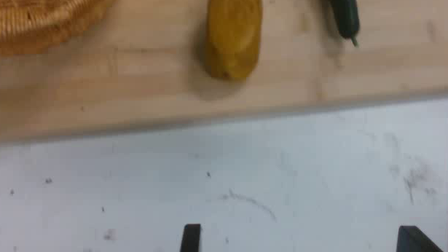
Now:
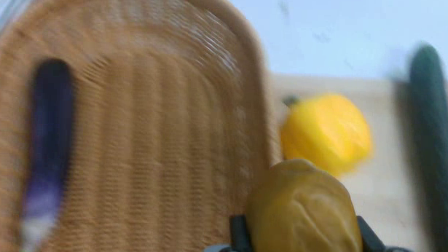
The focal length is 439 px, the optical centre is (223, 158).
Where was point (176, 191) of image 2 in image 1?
out of view
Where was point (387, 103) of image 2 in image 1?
out of view
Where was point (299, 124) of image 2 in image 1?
out of view
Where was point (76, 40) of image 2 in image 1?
out of view
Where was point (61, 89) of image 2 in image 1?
out of view
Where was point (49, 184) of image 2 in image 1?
out of view
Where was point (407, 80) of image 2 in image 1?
out of view
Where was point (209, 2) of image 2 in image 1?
out of view
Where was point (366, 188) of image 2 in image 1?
out of view
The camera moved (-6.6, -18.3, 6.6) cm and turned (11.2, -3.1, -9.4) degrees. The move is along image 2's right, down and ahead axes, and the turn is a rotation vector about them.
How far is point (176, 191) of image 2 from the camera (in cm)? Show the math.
Same point in image 1: out of view, so can't triangulate
Estimated depth ≈ 42.6 cm
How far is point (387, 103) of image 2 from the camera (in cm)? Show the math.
Same point in image 1: out of view, so can't triangulate
Estimated depth ≈ 47.6 cm
